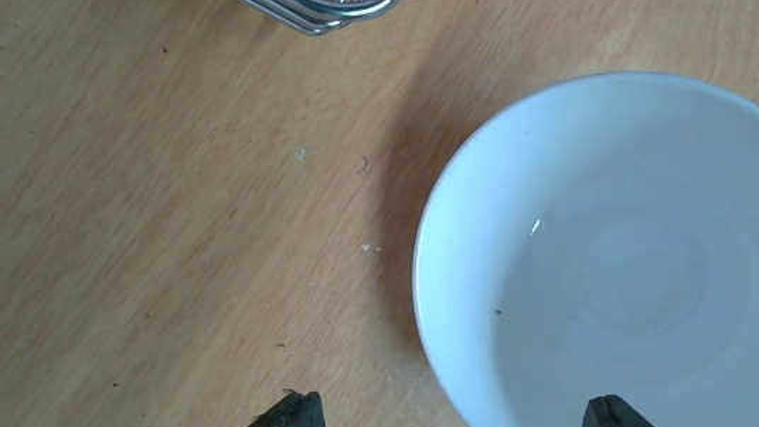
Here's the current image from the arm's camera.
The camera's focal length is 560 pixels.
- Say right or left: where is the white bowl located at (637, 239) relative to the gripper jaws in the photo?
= right
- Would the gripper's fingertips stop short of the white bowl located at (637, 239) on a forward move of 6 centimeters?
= Yes
